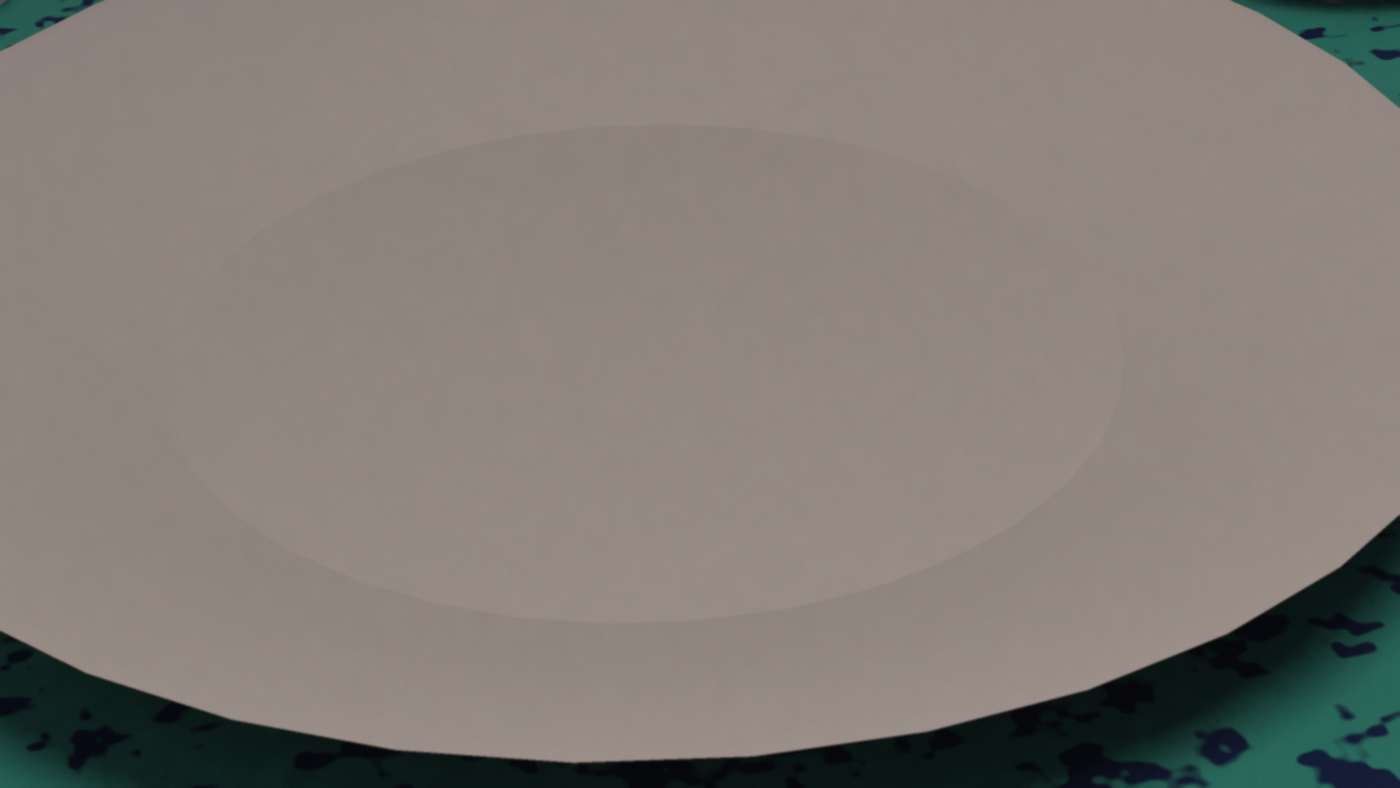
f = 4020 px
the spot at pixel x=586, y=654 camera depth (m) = 0.466
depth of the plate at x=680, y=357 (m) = 0.531
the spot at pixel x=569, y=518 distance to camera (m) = 0.499
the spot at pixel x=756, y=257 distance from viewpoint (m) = 0.553
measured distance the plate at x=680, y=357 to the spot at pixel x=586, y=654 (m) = 0.075
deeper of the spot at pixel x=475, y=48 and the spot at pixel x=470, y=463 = spot at pixel x=475, y=48
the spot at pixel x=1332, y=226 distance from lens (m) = 0.537
